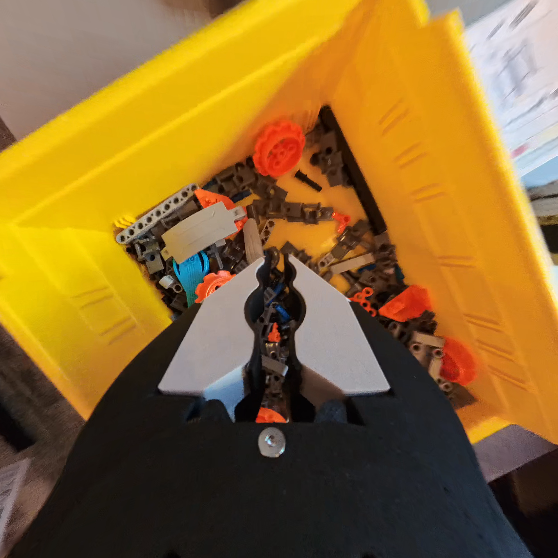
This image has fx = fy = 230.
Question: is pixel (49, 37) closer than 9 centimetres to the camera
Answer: No.

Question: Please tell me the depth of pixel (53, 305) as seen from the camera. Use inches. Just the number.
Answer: 4.3

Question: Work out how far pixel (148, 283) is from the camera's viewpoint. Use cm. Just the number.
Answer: 18.0

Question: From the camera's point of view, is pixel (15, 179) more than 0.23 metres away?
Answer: No.

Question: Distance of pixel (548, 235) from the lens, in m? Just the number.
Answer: 0.169

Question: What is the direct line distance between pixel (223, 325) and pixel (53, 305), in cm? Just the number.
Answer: 9.0

